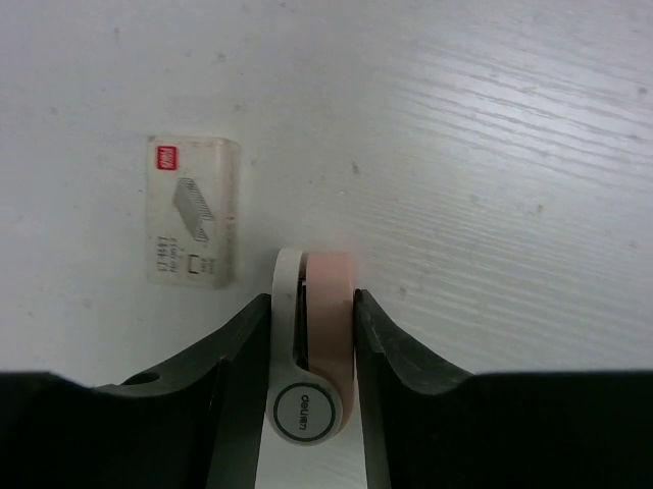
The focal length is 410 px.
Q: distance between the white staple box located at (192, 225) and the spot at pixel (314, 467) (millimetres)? Roughly 110 mm.
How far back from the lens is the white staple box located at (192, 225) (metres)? 0.143 m or so.
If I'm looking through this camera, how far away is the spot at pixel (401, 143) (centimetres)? Looks like 14.7 cm.
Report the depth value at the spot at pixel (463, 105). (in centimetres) Estimated at 14.4 cm.
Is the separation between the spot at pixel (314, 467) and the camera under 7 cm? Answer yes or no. No.
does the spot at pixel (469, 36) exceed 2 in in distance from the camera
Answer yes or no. Yes.
